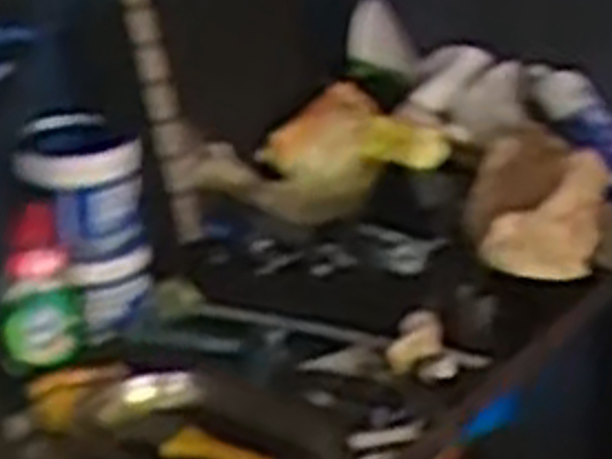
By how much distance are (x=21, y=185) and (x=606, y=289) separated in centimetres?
51.9

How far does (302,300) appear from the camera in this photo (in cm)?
126.5

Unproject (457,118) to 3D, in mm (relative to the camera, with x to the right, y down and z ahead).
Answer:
(158, -116, 1501)

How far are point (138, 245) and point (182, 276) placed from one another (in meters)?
0.05

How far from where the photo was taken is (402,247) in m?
1.24

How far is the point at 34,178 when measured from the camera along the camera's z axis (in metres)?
1.19

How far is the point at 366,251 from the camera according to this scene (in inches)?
49.10

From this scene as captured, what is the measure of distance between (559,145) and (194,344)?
1.375 ft

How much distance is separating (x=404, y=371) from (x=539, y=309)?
188mm

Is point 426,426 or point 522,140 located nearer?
point 426,426

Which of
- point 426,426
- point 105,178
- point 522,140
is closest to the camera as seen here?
point 426,426

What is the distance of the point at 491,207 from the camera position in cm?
137.0

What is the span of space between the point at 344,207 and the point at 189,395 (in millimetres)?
377

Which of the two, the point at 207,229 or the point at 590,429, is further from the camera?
the point at 590,429

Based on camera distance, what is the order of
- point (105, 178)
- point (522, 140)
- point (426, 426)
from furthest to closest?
point (522, 140) > point (105, 178) > point (426, 426)

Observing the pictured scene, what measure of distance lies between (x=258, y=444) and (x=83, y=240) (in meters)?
0.27

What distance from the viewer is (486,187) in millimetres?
1389

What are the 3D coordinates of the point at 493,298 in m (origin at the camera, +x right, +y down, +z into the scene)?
(0.160, 0.059, 1.238)

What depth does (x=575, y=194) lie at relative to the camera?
1.27m

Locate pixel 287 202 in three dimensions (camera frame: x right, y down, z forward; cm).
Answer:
(-1.9, -2.7, 143.3)

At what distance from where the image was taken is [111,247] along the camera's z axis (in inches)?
49.24

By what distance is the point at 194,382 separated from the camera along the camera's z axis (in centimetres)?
112.1

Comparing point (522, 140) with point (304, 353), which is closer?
point (304, 353)
